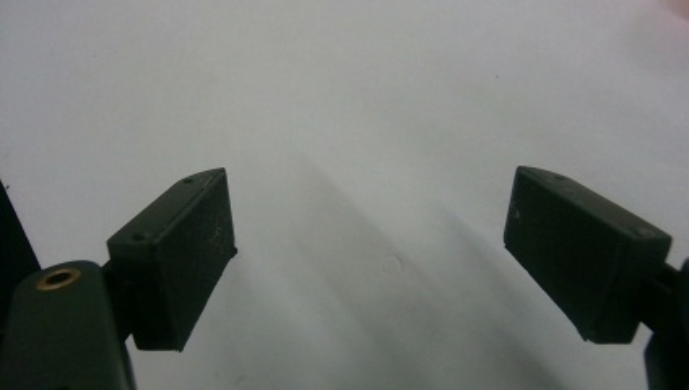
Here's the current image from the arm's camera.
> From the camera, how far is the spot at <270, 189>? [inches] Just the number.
5.6
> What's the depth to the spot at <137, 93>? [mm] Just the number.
178
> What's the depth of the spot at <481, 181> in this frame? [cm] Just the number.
13.0
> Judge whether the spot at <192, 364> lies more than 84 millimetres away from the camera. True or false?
True
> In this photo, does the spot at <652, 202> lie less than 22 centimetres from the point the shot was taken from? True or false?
True
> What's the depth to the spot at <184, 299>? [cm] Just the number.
7.4
